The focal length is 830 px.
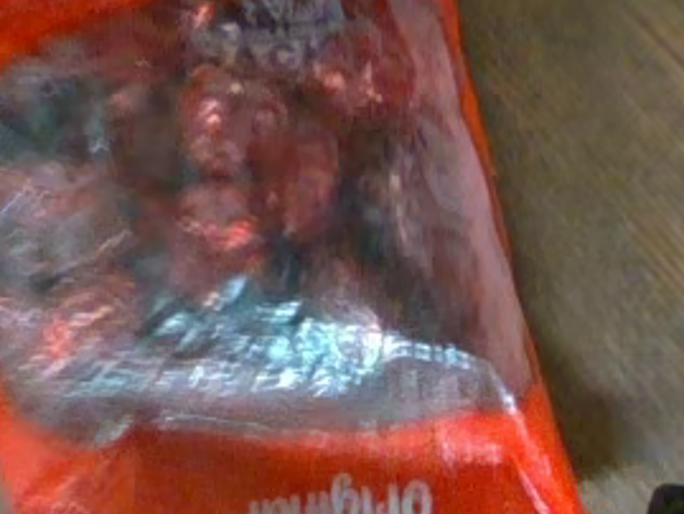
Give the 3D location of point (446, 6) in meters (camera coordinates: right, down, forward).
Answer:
(0.017, -0.041, 0.134)

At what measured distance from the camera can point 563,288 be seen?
156 millimetres

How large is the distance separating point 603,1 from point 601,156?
2.7 cm

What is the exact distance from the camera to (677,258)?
15.5 cm

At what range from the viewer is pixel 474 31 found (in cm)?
14.6

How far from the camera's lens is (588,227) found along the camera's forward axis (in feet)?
0.505

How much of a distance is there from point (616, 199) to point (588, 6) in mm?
35

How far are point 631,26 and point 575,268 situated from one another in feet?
0.145

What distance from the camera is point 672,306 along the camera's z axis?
0.157 m

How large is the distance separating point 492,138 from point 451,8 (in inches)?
1.01

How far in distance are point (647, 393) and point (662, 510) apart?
7.1cm

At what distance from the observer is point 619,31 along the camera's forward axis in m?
0.147

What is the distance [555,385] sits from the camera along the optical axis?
16.0 cm

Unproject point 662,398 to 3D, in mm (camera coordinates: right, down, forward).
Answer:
(60, 27, 161)

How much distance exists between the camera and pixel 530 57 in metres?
0.147

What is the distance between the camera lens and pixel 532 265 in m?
0.155

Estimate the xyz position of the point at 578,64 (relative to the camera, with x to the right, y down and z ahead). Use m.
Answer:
(0.042, -0.034, 0.148)
